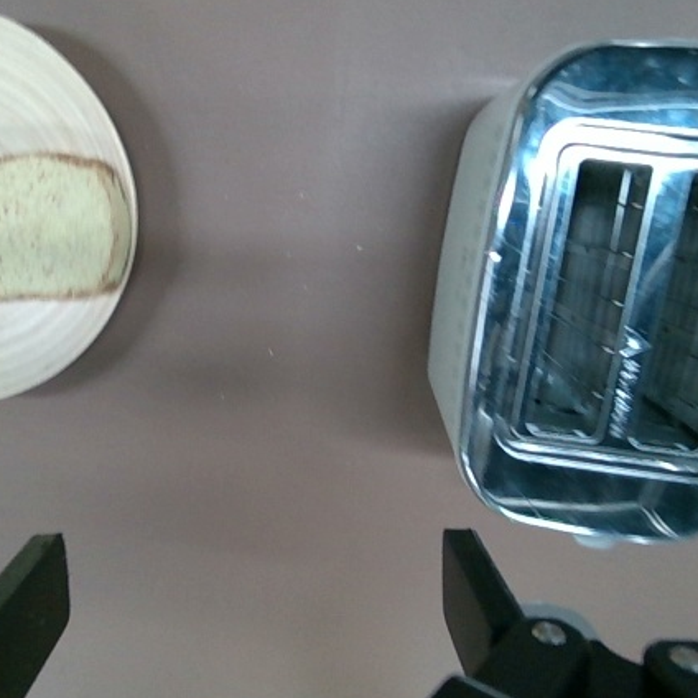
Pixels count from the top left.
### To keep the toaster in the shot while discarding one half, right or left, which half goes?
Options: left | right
left

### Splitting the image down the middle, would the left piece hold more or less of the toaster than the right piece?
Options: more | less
less

